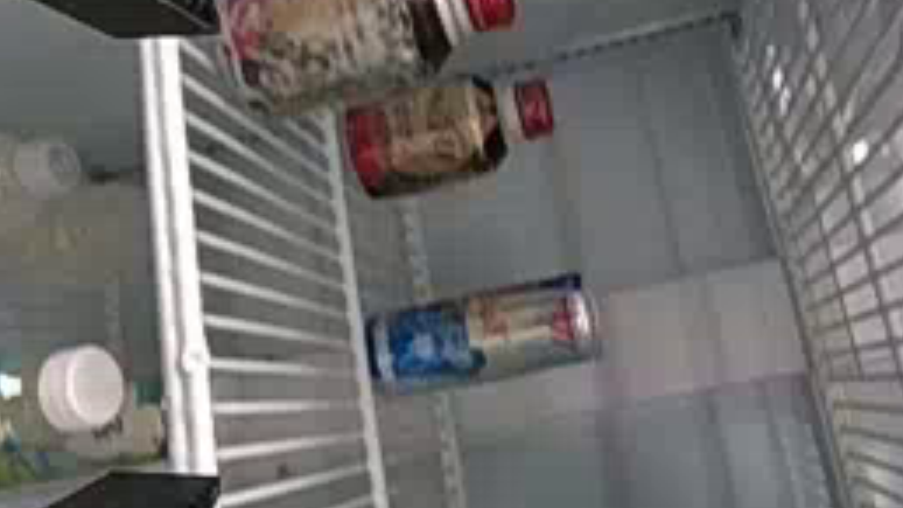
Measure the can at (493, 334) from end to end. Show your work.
True size: about 12.7 cm
Edge pixels: (373, 361), (591, 313)
Size in the image = sqrt((591 - 373)^2 + (361 - 313)^2) = 223 px
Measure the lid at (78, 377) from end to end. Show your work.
True size: about 4.0 cm
Edge pixels: (73, 348), (89, 430)
Size in the image = sqrt((89 - 73)^2 + (430 - 348)^2) = 84 px
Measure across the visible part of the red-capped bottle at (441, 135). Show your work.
True size: about 12.5 cm
Edge pixels: (353, 158), (550, 108)
Size in the image = sqrt((550 - 353)^2 + (158 - 108)^2) = 203 px
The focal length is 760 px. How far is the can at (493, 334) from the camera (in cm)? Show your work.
Depth = focal length * true size / size in the image = 760 * 12.7 / 223 = 43.3 cm
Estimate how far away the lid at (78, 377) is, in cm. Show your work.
Depth = focal length * true size / size in the image = 760 * 4.0 / 84 = 36.2 cm
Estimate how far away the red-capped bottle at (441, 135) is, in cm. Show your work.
Depth = focal length * true size / size in the image = 760 * 12.5 / 203 = 46.8 cm
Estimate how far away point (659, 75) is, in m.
0.616
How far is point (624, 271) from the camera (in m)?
0.598
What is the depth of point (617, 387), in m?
0.572
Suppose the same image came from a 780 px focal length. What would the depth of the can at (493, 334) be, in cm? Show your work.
Depth = focal length * true size / size in the image = 780 * 12.7 / 223 = 44.4 cm
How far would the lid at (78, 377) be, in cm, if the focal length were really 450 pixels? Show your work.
Depth = focal length * true size / size in the image = 450 * 4.0 / 84 = 21.4 cm
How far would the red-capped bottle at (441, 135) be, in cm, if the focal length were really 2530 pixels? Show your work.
Depth = focal length * true size / size in the image = 2530 * 12.5 / 203 = 155.8 cm
